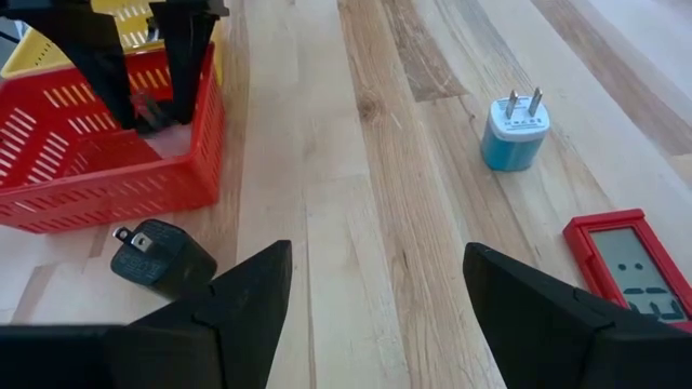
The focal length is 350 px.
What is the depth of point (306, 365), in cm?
17.0
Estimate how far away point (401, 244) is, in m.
0.20
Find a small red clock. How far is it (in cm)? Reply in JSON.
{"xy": [634, 265], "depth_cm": 16.6}
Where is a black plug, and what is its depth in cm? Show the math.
Location: (162, 257)
Edges: (149, 287), (176, 227)
Apparent size = √((176 − 149)² + (287 − 227)²) = 66 px
Actual size ≈ 3.1 cm
Distance from the camera = focal length × actual size / apparent size = 350 × 3.1 / 66 = 16.4 cm
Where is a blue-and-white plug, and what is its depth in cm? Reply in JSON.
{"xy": [517, 132], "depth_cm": 19.3}
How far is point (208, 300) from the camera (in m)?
0.07
